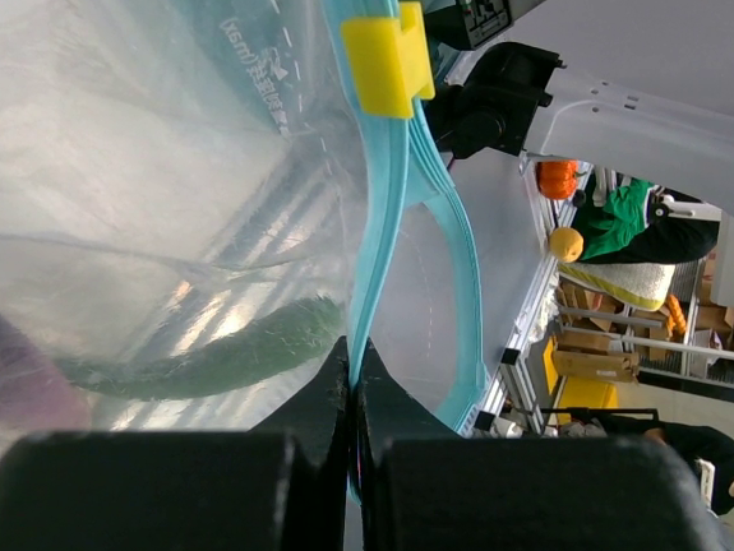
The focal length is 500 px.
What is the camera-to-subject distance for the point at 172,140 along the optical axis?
1.034 ft

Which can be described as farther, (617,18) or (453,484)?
(617,18)

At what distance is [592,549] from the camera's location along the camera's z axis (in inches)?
1.16

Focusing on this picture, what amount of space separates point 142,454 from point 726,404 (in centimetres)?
498.8

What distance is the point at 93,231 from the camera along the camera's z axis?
278 millimetres

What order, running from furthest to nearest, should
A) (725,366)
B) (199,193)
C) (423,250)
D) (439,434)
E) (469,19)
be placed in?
(725,366) → (423,250) → (469,19) → (199,193) → (439,434)

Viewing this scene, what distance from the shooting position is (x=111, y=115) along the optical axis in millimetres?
282

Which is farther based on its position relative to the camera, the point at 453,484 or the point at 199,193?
the point at 199,193

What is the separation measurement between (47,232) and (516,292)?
0.731 m

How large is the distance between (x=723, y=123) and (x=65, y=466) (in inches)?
18.73

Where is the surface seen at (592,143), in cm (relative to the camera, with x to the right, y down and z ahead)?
(18.7, -10.9, 41.7)

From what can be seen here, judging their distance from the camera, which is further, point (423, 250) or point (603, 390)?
point (603, 390)

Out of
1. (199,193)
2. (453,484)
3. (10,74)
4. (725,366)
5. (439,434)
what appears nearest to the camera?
(453,484)

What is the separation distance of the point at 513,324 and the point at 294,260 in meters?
0.569

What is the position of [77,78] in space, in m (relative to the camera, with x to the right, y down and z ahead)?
(-0.155, -0.106, 0.264)

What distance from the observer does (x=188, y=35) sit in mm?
311

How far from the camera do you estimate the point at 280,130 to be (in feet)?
1.242

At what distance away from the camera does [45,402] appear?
9.99 inches

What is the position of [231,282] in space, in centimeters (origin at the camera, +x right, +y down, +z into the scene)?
(-9.6, 0.5, 35.2)

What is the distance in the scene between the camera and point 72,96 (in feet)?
0.862

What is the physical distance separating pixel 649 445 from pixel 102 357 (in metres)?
0.304

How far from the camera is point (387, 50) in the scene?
0.105m

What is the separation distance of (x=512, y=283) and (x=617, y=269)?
107.1 cm
